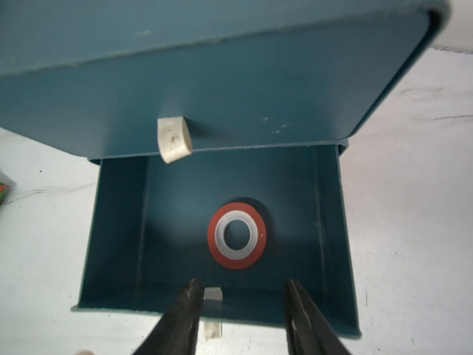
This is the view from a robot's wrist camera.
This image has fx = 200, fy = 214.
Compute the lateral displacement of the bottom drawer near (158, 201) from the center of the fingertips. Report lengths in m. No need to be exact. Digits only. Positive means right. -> -0.08
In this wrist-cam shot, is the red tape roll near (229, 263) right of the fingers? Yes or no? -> no
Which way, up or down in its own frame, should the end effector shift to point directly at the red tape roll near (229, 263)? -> down
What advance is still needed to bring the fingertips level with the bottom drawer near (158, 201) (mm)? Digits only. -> 90
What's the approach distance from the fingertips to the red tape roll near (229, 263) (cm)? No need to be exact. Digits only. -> 5
